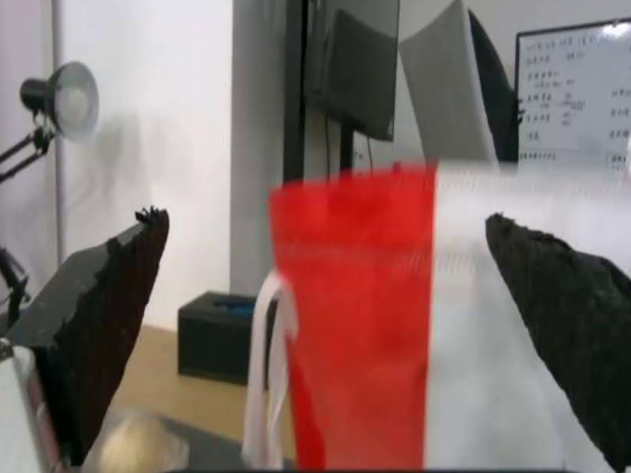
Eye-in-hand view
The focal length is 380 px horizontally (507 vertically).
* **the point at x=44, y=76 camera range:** 36.3 inches
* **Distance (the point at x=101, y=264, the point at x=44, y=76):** 43.2 inches
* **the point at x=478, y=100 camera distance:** 57.0 inches
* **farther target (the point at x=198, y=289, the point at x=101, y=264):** the point at x=198, y=289
